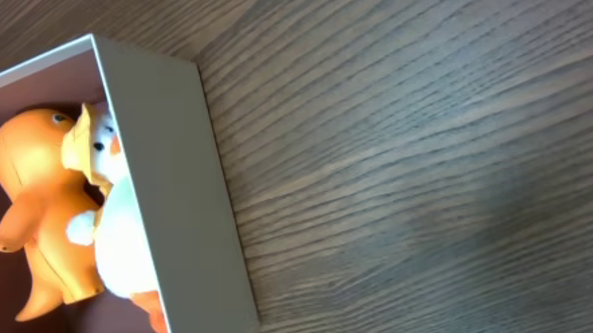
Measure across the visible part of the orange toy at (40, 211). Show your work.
Real size ~ 12.9 cm
Endpoints: (13, 118), (66, 302)
Size in the image = sqrt((66 - 13)**2 + (302 - 118)**2) = 191 px
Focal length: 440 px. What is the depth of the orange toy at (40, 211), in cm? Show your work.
Depth = focal length * real size / size in the image = 440 * 12.9 / 191 = 29.7 cm
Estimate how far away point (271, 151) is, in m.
0.295
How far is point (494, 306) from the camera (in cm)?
26.3
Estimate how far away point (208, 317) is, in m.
0.263
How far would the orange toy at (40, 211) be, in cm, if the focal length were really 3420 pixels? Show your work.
Depth = focal length * real size / size in the image = 3420 * 12.9 / 191 = 231.0 cm
